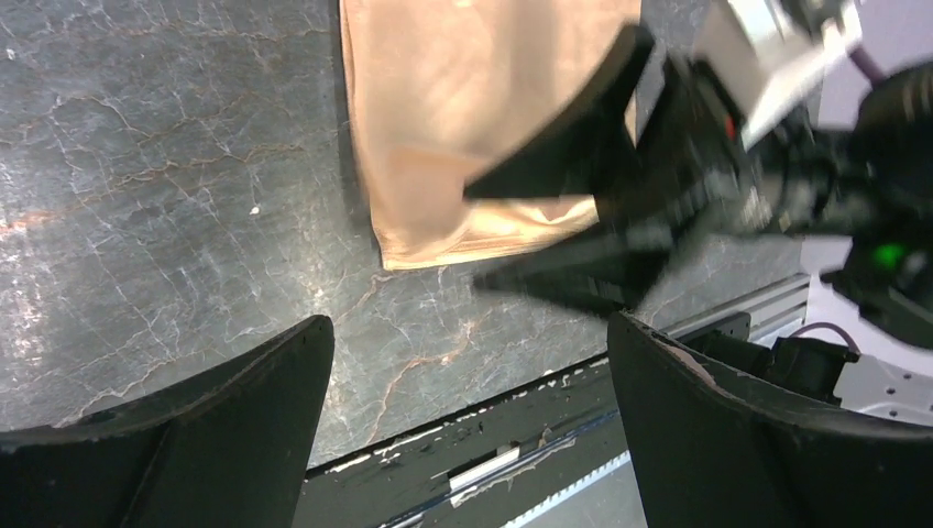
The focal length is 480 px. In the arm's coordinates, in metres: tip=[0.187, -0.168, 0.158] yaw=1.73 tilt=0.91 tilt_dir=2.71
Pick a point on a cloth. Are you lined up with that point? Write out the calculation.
Cloth: pixel (468, 68)
Spot straight below the gripper: (313, 262)
Gap right in the image ≈ 0.104 m
Gap up in the image ≈ 0.117 m
Image right, in the arm's axes = (cos(yaw), sin(yaw)) = (cos(1.73), sin(1.73)) = (-0.159, 0.987)
Image up, in the arm's axes = (-sin(yaw), cos(yaw)) = (-0.987, -0.159)
Move = gap right · image right + gap up · image up = 0.104 · (-0.159, 0.987) + 0.117 · (-0.987, -0.159) = (-0.132, 0.084) m
New position = tip + move = (0.187, -0.168) + (-0.132, 0.084) = (0.055, -0.084) m
Distance to move = √((-0.132)² + 0.084²) = 0.156 m
Lined up (within 0.02 m)? 0.156 ≥ 0.02, so no
